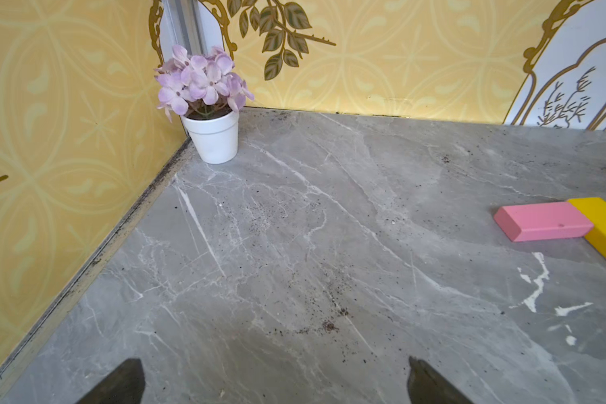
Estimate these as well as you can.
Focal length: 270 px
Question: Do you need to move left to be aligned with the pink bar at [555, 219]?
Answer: no

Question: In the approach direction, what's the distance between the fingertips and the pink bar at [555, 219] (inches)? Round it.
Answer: 6

